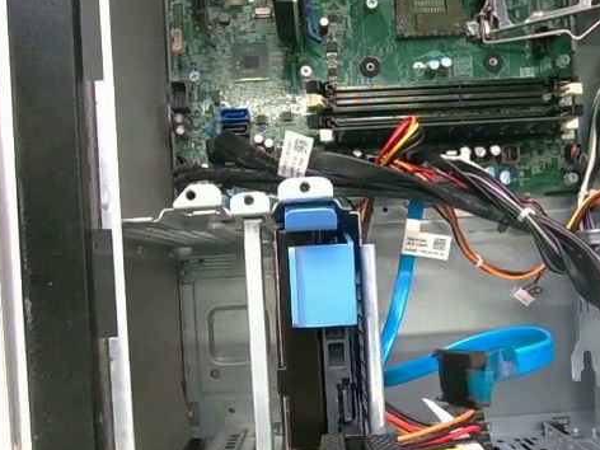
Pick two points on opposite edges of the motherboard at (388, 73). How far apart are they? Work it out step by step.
True size: about 24.3 cm
Edge pixels: (169, 73), (572, 73)
Size in the image = 572 - 169 = 403 px
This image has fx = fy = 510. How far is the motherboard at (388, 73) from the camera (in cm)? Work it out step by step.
Depth = focal length * true size / size in the image = 510 * 24.3 / 403 = 30.8 cm
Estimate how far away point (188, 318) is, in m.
0.31
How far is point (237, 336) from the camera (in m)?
0.31
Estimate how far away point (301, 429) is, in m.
0.16
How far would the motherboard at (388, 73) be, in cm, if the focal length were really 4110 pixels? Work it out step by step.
Depth = focal length * true size / size in the image = 4110 * 24.3 / 403 = 247.8 cm
